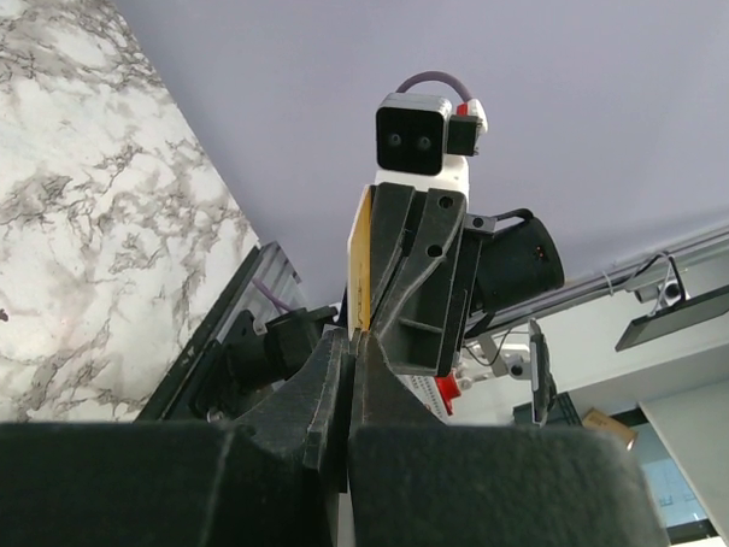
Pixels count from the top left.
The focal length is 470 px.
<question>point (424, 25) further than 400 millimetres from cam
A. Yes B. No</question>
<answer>A</answer>
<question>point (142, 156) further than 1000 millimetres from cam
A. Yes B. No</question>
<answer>B</answer>
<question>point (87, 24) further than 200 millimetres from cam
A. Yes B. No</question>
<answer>A</answer>
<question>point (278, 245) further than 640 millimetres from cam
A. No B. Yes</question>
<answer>B</answer>
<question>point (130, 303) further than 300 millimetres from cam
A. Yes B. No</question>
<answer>A</answer>
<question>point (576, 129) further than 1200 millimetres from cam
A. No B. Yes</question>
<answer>A</answer>
